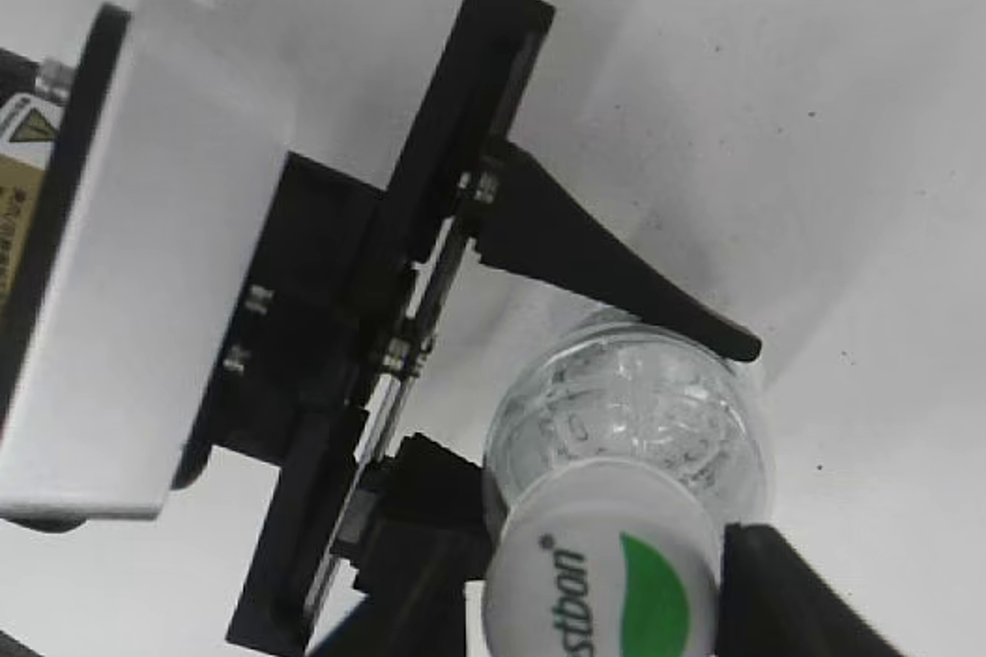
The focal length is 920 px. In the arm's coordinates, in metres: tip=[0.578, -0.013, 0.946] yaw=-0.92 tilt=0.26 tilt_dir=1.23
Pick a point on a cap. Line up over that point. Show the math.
Cap: at (603, 620)
Going straight down, the gripper lands at: (594, 598)
Error right in the picture ≈ 0.003 m
Error up in the picture ≈ 0.000 m
Picture right, in the arm's axes = (cos(yaw), sin(yaw)) = (cos(-0.92), sin(-0.92)) = (0.606, -0.796)
Picture up, in the arm's axes = (-sin(yaw), cos(yaw)) = (0.796, 0.606)
Move = error right * picture right + error up * picture up = 0.003 * (0.606, -0.796) + 0.000 * (0.796, 0.606) = (0.002, -0.002) m
New position = tip + move = (0.578, -0.013) + (0.002, -0.002) = (0.580, -0.015) m
Length of the move = sqrt(0.002^2 + (-0.002)^2) = 0.003 m
Lined up already (within 0.02 m)? 0.003 < 0.02, so yes
